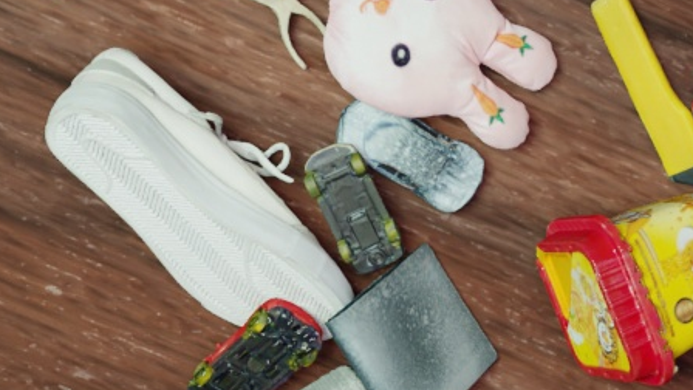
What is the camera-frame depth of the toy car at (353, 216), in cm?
94.4
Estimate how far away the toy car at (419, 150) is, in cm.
95.5
